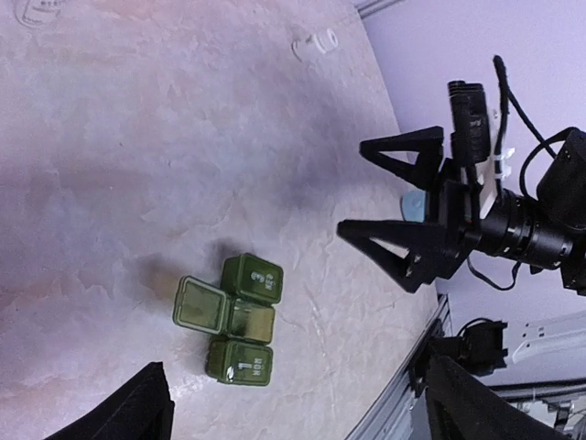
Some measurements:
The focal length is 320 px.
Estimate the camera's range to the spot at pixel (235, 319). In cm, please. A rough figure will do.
Its depth is about 20 centimetres.
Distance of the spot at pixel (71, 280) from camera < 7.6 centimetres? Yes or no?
no
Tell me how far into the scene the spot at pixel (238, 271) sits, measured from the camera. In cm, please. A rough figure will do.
21 centimetres.
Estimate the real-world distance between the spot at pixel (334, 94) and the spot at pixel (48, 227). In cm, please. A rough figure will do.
Around 39 centimetres.
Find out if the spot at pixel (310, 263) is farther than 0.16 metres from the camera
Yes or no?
yes
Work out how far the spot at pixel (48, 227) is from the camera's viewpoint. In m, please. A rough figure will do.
0.14 metres from the camera.
